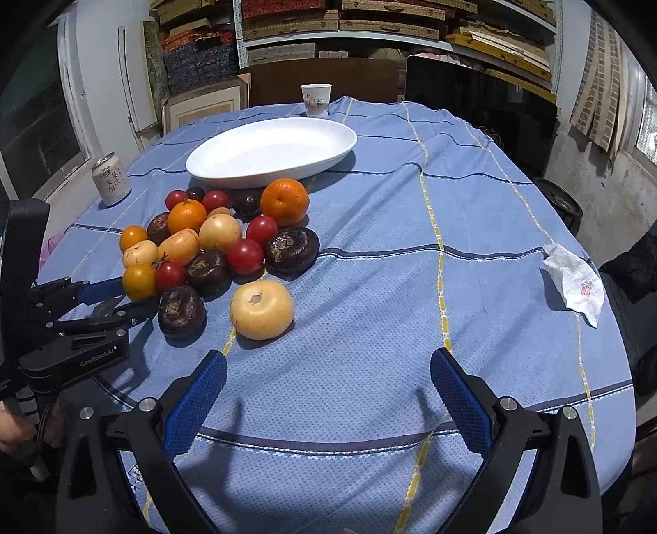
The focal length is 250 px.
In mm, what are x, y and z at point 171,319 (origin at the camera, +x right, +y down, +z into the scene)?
(-116, 29, 158)

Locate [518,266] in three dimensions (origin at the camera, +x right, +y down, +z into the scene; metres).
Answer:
(0.186, -0.013, 0.198)

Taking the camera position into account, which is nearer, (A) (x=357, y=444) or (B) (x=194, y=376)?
(B) (x=194, y=376)

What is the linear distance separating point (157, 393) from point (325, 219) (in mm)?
219

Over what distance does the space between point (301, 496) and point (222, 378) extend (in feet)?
0.250

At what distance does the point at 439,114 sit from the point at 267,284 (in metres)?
0.706

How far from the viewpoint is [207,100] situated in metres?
1.097

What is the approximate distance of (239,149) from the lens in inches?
14.84

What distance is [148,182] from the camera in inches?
14.01

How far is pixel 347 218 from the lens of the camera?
250 millimetres

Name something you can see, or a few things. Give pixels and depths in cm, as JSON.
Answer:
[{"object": "plate", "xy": [271, 150], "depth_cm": 36.9}]

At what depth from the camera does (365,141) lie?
403 millimetres

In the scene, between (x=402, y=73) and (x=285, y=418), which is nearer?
(x=285, y=418)

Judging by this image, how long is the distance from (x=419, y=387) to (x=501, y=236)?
0.197 metres

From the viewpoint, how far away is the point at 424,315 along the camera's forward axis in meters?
0.174

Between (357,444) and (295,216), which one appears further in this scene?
(295,216)

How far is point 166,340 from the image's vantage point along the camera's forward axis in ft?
0.549

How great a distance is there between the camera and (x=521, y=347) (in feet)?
0.478
